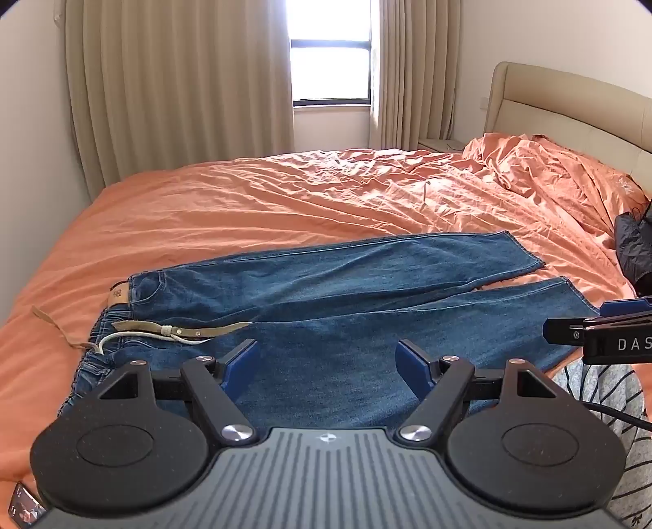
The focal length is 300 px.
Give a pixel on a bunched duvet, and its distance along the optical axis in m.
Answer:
(550, 171), 0.945 m

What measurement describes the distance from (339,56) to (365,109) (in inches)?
17.22

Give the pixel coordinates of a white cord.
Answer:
(139, 333)

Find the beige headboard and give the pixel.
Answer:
(571,102)

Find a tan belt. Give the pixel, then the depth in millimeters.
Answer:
(179, 330), 456 millimeters

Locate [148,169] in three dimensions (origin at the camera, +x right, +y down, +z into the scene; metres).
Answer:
(-1.116, -0.638, 1.593)

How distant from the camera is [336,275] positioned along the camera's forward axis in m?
0.592

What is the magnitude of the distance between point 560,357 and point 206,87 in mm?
1946

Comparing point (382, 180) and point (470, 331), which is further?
point (382, 180)

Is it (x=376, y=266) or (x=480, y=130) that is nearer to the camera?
(x=376, y=266)

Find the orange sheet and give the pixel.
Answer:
[285,204]

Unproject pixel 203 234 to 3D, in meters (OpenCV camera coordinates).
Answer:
(-0.302, -0.091, 0.698)

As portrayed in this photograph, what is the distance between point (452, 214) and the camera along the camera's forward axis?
809 mm

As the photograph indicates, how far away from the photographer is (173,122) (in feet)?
4.931

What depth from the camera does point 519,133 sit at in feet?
4.488

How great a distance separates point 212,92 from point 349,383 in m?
1.770

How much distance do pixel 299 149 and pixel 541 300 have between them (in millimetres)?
1773

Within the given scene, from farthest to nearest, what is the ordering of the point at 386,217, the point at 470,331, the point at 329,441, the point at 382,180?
the point at 382,180
the point at 386,217
the point at 470,331
the point at 329,441

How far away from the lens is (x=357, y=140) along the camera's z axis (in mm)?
2036

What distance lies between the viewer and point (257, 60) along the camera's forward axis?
4.725 feet

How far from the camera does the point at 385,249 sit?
2.181 feet

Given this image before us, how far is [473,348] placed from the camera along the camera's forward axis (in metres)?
0.424
